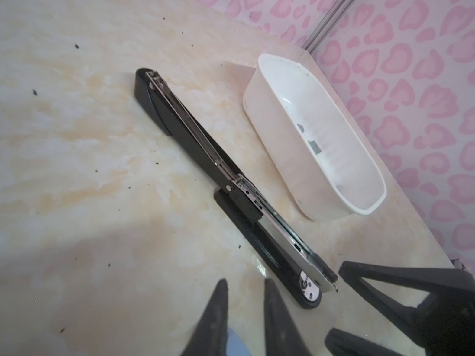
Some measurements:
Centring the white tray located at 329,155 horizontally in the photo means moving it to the left.
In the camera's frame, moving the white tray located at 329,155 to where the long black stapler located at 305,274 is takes 9.2 cm to the left, 13.3 cm down and 15.7 cm back.
